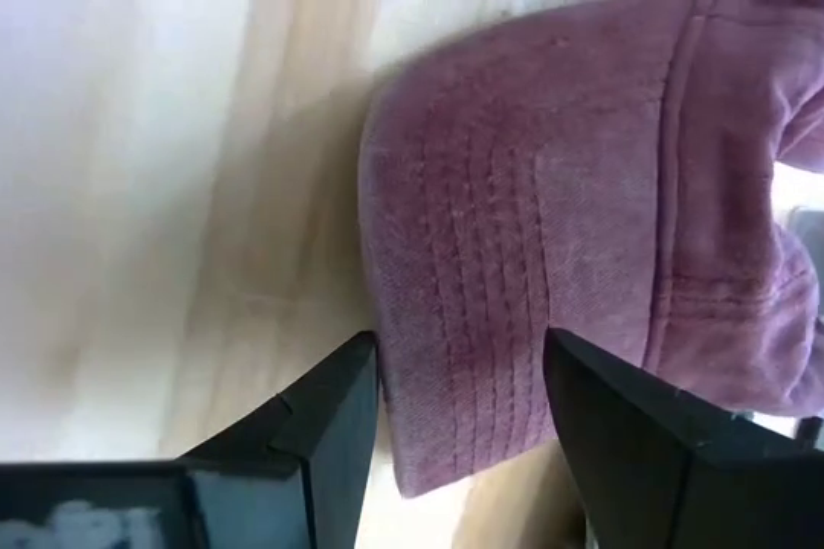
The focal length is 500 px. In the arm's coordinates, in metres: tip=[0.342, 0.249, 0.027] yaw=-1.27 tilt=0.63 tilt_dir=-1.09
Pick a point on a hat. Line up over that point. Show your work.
Hat: at (577, 138)
Where the gripper would land: (437, 337)
Error right in the picture ≈ 0.045 m
Error up in the picture ≈ 0.047 m
Picture right, in the arm's axes = (cos(yaw), sin(yaw)) = (cos(-1.27), sin(-1.27)) = (0.296, -0.955)
Picture up, in the arm's axes = (-sin(yaw), cos(yaw)) = (0.955, 0.296)
Move = error right * picture right + error up * picture up = 0.045 * (0.296, -0.955) + 0.047 * (0.955, 0.296) = (0.058, -0.029) m
Target = tip + move = (0.342, 0.249) + (0.058, -0.029) = (0.400, 0.220) m
Length of the move = sqrt(0.058^2 + (-0.029)^2) = 0.065 m
Already lined up (within 0.02 m)? 0.065 >= 0.02, so no
